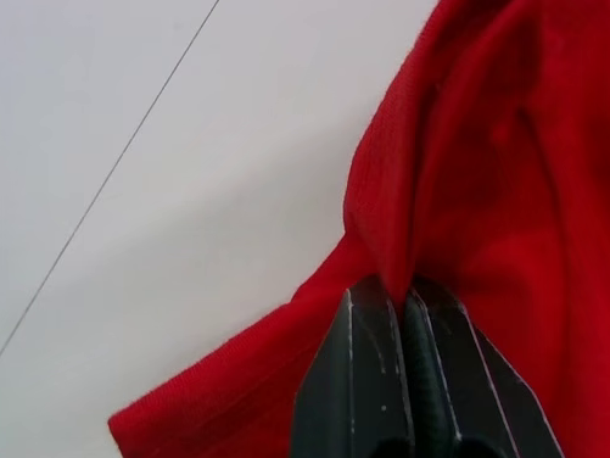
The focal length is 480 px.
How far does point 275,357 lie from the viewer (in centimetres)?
9.7

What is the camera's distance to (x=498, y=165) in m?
0.09

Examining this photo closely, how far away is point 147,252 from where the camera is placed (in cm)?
16.5

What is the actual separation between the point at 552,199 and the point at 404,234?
34 mm

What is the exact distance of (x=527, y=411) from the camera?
5.9cm

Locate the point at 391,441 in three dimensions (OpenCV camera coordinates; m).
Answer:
(0.010, 0.025, 0.055)

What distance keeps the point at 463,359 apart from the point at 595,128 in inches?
2.21

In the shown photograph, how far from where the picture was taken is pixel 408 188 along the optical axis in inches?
3.32

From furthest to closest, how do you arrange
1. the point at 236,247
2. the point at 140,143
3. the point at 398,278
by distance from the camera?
the point at 140,143, the point at 236,247, the point at 398,278

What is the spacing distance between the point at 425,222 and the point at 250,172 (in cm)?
8.1

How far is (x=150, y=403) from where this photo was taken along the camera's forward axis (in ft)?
0.33

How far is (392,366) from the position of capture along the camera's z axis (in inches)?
2.54

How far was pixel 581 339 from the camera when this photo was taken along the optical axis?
8.3cm

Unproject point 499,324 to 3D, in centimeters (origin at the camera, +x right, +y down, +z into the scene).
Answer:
(3.5, 1.7, 8.4)

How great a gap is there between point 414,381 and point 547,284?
0.119 ft

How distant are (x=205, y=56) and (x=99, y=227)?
79 millimetres

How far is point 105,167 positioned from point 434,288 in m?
0.16

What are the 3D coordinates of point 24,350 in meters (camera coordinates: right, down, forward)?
(-0.100, 0.043, 0.175)

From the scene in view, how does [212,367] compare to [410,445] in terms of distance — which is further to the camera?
[212,367]

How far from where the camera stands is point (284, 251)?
12.6cm

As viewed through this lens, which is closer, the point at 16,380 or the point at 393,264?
the point at 393,264

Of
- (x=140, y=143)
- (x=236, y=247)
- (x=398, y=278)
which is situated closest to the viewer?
(x=398, y=278)
